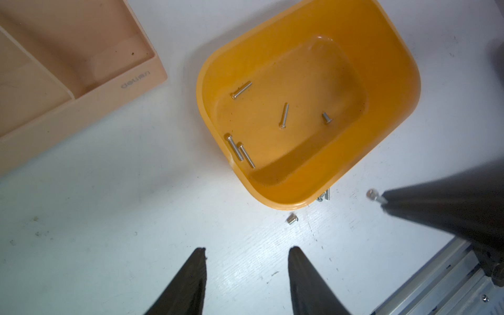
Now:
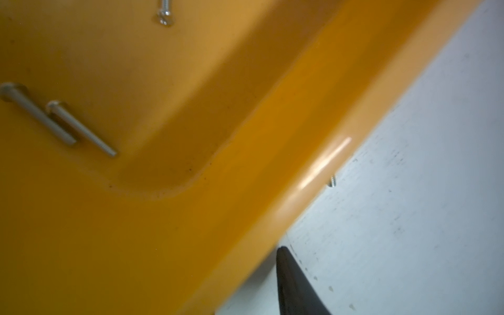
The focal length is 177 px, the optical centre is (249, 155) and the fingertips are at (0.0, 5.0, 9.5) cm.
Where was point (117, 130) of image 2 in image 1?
[256, 158]
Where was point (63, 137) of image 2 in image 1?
[240, 156]
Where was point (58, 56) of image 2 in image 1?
[244, 129]
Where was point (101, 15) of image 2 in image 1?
[261, 119]
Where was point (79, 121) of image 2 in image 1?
[245, 152]
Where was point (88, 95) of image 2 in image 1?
[250, 144]
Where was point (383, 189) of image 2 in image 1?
[347, 207]
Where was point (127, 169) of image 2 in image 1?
[256, 174]
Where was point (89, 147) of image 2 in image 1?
[246, 162]
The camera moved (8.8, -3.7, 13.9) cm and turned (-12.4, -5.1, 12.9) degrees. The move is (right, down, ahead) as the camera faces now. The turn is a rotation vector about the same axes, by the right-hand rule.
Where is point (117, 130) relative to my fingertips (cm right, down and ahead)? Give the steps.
In image 1: (256, 158)
Lens distortion: small
Without the rotation = (256, 158) rotated by (12.4, 5.1, -12.9) degrees = (268, 116)
Shift in x = 268 − 117 = 151 px
Pixels from centre = 268 − 249 = 19 px
Depth = (focal length × move right − pixels from centre × move ahead) / shift = (177 × 8.8 − 19 × 13.9) / 151 = (1557.6 − 264.1) / 151 = 1293.5 / 151 = 8.6 cm
Right of the camera = (x − centre x) × depth / focal length = (117 − 249) × 8.6 / 177 = -6.4 cm
Down from the camera = (y − centre y) × depth / focal length = (130 − 155) × 8.6 / 177 = -1.2 cm
Offset = (right, down, depth) − fingertips = (-6.4, -1.2, 8.6) − (0.0, 5.0, 9.5) = (-6.4, -6.2, -0.9) cm
Between the fingers? no
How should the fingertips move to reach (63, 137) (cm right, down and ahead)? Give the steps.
In image 1: (240, 156)
Lens distortion: small
Without the rotation = (240, 156) rotated by (12.4, 5.1, -12.9) degrees = (252, 118)
Shift in x = 252 − 63 = 189 px
Pixels from centre = 252 − 249 = 3 px
Depth = (focal length × move right − pixels from centre × move ahead) / shift = (177 × 8.8 − 3 × 13.9) / 189 = (1557.6 − 41.7) / 189 = 1515.9 / 189 = 8.0 cm
Right of the camera = (x − centre x) × depth / focal length = (63 − 249) × 8.0 / 177 = -8.4 cm
Down from the camera = (y − centre y) × depth / focal length = (137 − 155) × 8.0 / 177 = -0.8 cm
Offset = (right, down, depth) − fingertips = (-8.4, -0.8, 8.0) − (0.0, 5.0, 9.5) = (-8.4, -5.8, -1.5) cm
Between the fingers? no
